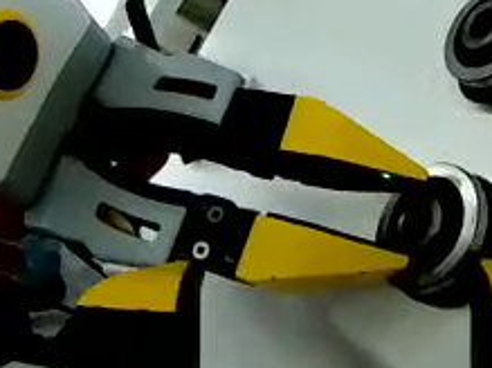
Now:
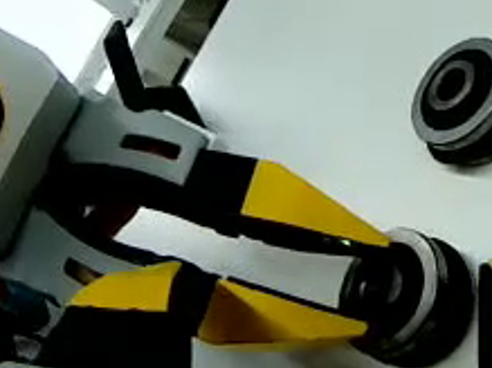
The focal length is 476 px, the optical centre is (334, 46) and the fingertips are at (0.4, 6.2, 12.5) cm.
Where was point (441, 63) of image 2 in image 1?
[474, 4]
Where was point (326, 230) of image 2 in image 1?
[367, 162]
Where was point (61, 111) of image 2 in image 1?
[94, 55]
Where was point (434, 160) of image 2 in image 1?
[466, 98]
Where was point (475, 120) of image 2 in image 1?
out of view
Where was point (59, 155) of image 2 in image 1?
[90, 101]
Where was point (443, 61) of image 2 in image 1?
[476, 2]
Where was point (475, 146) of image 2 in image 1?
out of view
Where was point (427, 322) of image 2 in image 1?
[465, 257]
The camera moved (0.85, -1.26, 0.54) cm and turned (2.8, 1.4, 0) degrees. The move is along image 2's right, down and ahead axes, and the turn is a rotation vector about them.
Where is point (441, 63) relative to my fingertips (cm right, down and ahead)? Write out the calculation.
Same point in image 1: (474, 4)
Lens distortion: too large to triangulate
Estimated depth ≈ 16.8 cm
Right of the camera = (x - centre x) * depth / focal length = (441 - 334) * 16.8 / 476 = 3.8 cm
Down from the camera = (y - centre y) * depth / focal length = (63 - 46) * 16.8 / 476 = 0.6 cm
From the fingertips = (right, down, depth) - fingertips = (3.8, 0.6, 16.8) - (0.4, 6.2, 12.5) = (3.4, -5.6, 4.3) cm
Between the fingers? no
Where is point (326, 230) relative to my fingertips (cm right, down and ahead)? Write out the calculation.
Same point in image 1: (367, 162)
Lens distortion: too large to triangulate
Estimated depth ≈ 13.3 cm
Right of the camera ≈ -0.2 cm
Down from the camera ≈ 5.4 cm
From the fingertips = (right, down, depth) - fingertips = (-0.2, 5.4, 13.3) - (0.4, 6.2, 12.5) = (-0.6, -0.8, 0.8) cm
Between the fingers? maybe
